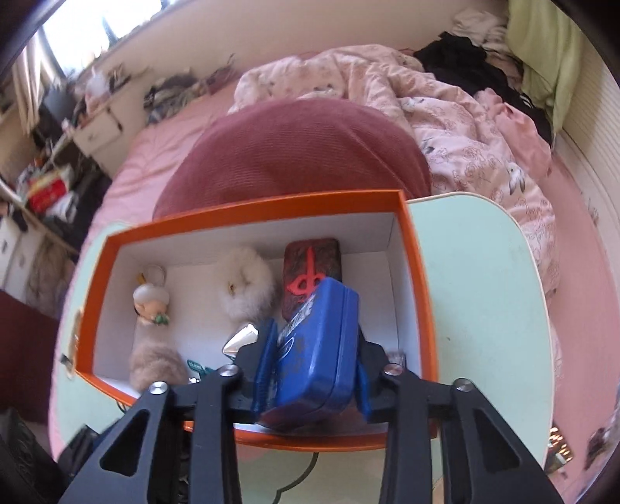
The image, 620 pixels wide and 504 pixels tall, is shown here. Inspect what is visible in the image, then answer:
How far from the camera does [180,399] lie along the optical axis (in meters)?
0.072

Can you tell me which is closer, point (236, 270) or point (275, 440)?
point (275, 440)

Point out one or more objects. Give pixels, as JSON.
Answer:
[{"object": "blue tin case", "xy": [322, 349]}]

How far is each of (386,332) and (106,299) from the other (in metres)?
0.249

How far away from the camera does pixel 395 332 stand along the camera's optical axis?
0.155m

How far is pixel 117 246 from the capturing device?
0.187 m

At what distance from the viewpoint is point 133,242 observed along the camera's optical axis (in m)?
0.189

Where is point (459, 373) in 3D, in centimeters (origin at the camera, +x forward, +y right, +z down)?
(13.8, 11.1, 8.2)

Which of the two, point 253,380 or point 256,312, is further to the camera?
point 256,312

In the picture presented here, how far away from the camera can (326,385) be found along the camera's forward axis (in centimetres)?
7.4

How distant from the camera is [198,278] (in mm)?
203

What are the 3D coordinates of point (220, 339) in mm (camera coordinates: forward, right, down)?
(172, -70, 60)

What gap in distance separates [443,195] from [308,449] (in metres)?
0.237

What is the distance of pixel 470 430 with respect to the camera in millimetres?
48

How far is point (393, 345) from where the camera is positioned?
0.152 meters

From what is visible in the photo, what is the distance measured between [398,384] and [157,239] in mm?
214

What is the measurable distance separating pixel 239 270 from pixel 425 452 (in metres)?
0.162

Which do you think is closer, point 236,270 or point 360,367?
point 360,367
